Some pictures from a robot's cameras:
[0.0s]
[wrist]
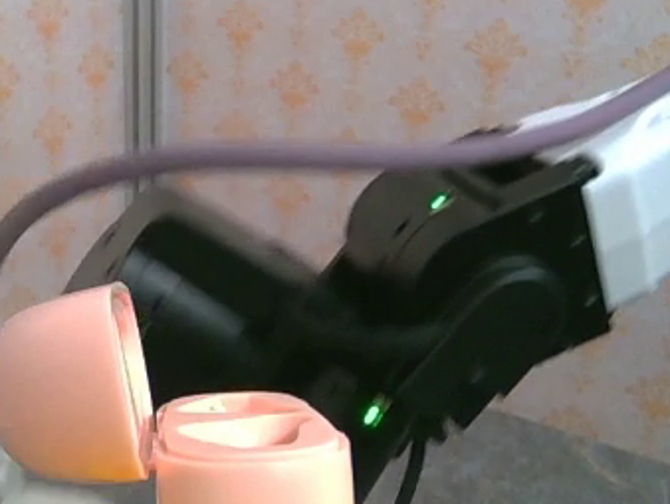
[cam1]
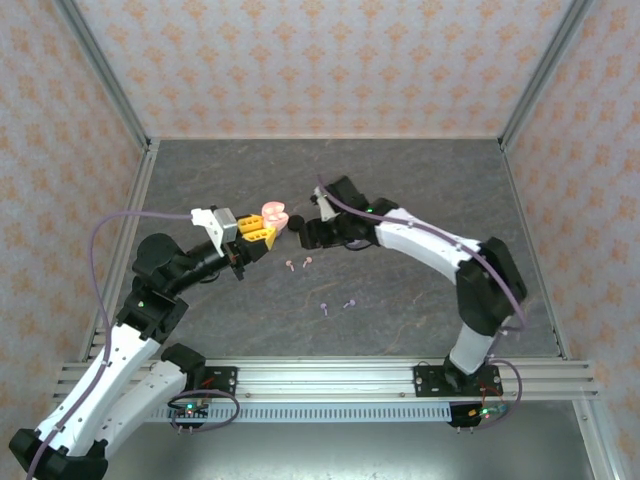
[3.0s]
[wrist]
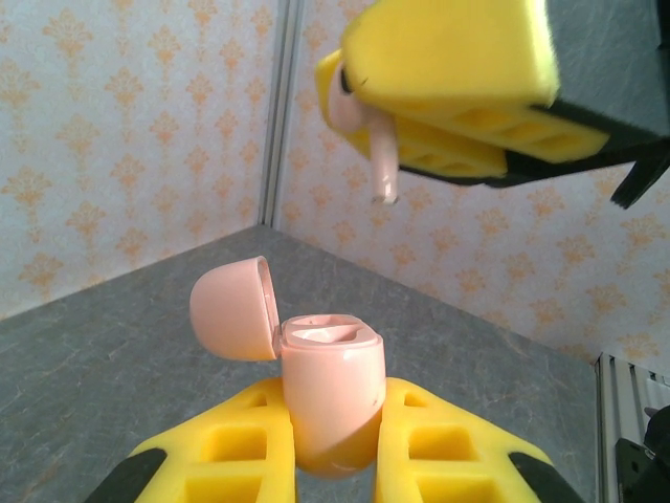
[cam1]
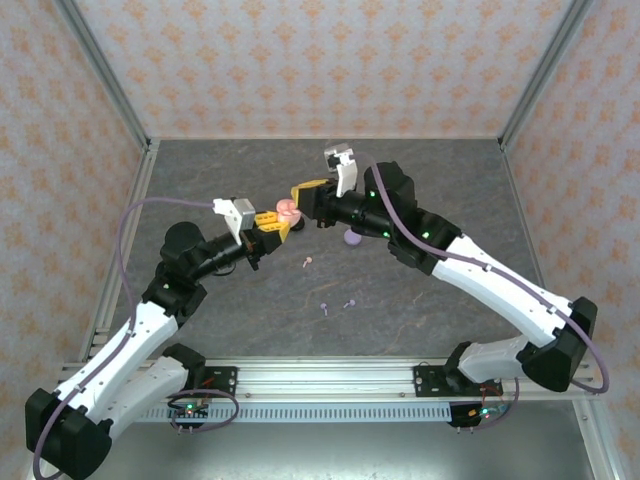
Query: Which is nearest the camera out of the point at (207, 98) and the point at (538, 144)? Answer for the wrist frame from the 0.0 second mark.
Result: The point at (538, 144)
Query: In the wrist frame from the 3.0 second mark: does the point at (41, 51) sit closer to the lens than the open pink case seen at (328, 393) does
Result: No
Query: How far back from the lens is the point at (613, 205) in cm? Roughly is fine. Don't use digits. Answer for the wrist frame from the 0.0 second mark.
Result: Twenty-four centimetres
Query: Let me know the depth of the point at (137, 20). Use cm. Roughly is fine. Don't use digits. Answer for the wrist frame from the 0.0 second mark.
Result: Eighty-nine centimetres
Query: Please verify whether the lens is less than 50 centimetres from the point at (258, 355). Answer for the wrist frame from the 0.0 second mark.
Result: Yes
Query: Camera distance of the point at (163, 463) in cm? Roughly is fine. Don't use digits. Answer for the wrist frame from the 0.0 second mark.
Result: Seven centimetres
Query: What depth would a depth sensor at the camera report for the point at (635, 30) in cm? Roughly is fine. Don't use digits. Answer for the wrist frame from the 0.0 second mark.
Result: Seventy-one centimetres
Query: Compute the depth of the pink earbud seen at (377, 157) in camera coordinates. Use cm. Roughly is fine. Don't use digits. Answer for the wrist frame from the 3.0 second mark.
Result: Nine centimetres
